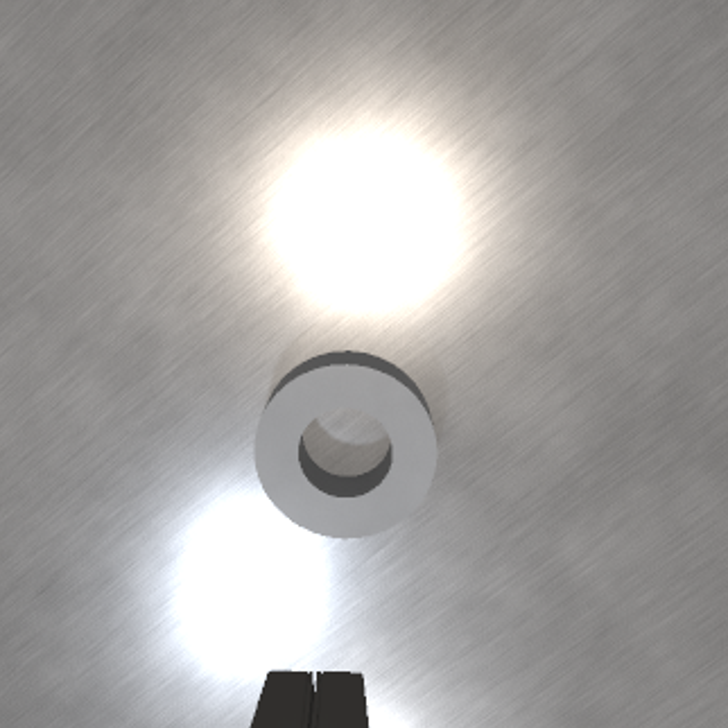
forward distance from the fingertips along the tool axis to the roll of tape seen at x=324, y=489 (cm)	12.2
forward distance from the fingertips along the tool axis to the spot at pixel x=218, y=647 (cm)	13.7
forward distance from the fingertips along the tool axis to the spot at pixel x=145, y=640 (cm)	13.7
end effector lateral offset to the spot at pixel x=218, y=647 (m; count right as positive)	-0.047
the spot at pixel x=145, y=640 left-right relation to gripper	left
